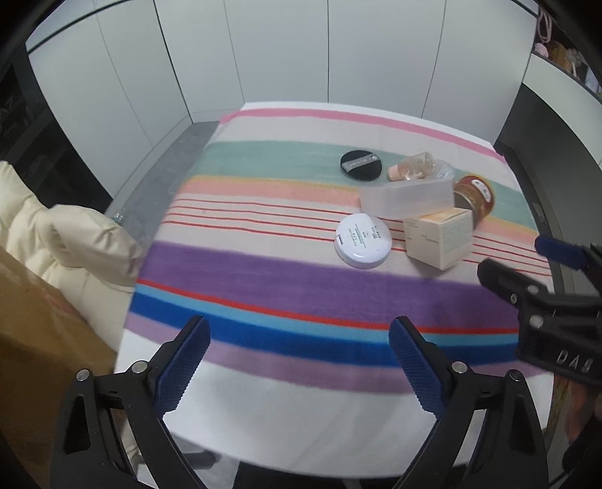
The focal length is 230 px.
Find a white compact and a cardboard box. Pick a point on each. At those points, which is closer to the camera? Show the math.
White compact: at (362, 240), depth ~ 21.0 cm
Cardboard box: at (440, 238), depth ~ 16.2 cm
Depths: 16.2 < 21.0
Closer: cardboard box
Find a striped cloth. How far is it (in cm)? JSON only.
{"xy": [243, 253], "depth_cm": 22.9}
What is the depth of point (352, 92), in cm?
87.6
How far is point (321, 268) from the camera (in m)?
0.217
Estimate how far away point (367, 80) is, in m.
0.792
